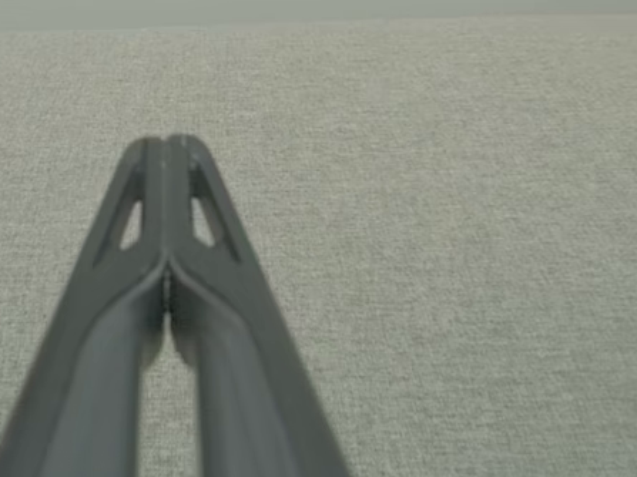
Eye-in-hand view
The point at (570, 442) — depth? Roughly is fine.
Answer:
Roughly 26 cm.
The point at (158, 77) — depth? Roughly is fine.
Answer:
Roughly 39 cm.
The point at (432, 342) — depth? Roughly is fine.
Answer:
Roughly 28 cm.
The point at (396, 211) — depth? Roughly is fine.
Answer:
Roughly 32 cm.
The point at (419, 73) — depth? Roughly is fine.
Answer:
Roughly 41 cm.
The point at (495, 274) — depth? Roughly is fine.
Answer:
Roughly 30 cm.
